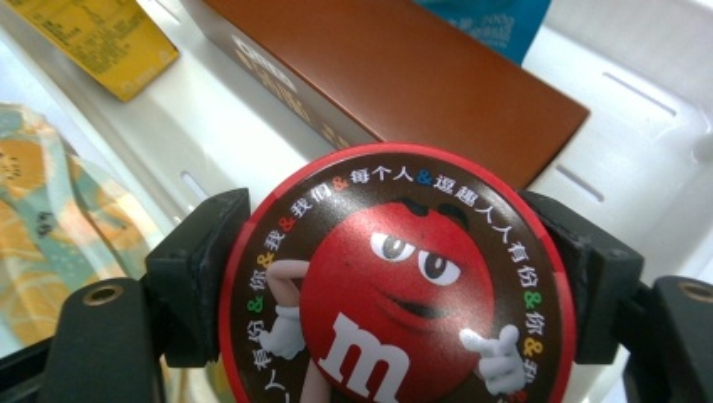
The spot at pixel [449, 113] nearer to the lens than the spot at pixel [138, 294]? True or false?
Answer:
false
Guess how far the red-lidded candy jar at pixel [396, 284] is from the lens. Roughly is fine.
Answer:
3 in
Of the spot at pixel [569, 167] and the spot at pixel [221, 318], which sits deeper in the scene?
Answer:
the spot at pixel [569, 167]
What's the depth of the spot at pixel [172, 78] in this frame? Roughly is fine.
Answer:
8 in
Compared with the spot at pixel [421, 271], is the spot at pixel [417, 83] farther from the camera? True or false?
Answer:
true
